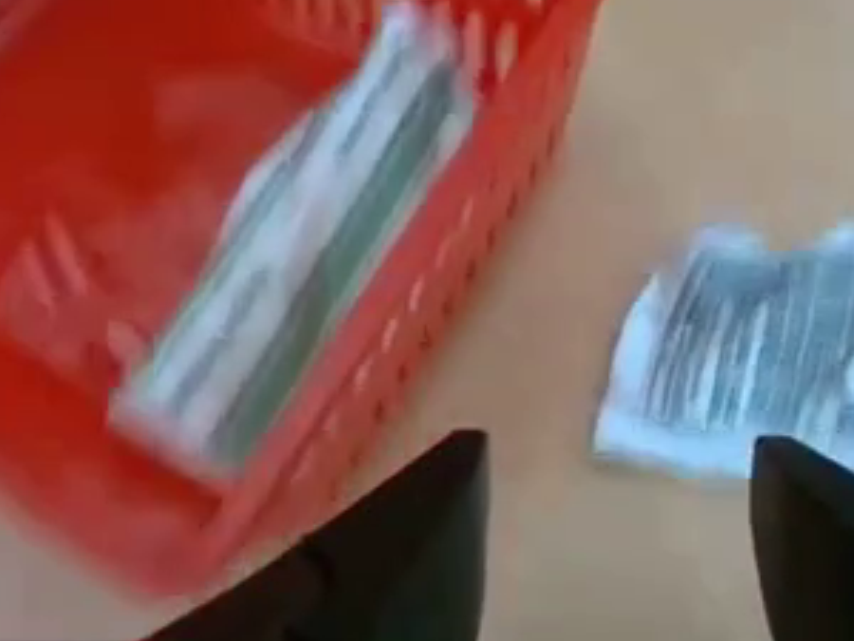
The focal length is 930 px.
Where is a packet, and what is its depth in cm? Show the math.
Pixel: (291, 237)
Edge pixels: (163, 449), (446, 22)
Apparent size = sqrt((446 - 163)**2 + (449 - 22)**2) = 512 px
True size ~ 8.7 cm
Depth = focal length * true size / apparent size = 930 * 8.7 / 512 = 15.8 cm
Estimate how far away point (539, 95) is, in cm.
13.9
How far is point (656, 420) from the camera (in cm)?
15.7
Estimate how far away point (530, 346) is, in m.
0.170
